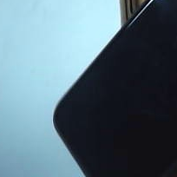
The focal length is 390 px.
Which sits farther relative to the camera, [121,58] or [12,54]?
[12,54]

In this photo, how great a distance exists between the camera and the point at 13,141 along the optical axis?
27.4 centimetres

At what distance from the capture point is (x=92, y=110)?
0.683ft

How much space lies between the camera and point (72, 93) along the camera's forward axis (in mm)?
221

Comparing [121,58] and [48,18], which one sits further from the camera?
[48,18]

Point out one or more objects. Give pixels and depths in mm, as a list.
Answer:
- laptop [3,120]: 291 mm

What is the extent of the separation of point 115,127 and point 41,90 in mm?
86

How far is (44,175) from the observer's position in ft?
0.790

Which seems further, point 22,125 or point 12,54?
point 12,54

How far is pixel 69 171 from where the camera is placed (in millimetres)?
226

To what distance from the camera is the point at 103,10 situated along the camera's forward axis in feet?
0.805

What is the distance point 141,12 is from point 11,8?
0.152m

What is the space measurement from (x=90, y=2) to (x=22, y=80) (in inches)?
3.00

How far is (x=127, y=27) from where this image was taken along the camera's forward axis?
0.699 ft

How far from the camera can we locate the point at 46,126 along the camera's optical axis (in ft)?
0.832

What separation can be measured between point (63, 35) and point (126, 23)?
2.58 inches

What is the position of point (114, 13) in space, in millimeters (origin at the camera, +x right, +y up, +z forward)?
(15, 45, 237)

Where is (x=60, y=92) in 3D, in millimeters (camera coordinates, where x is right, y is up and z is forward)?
(-17, -2, 253)
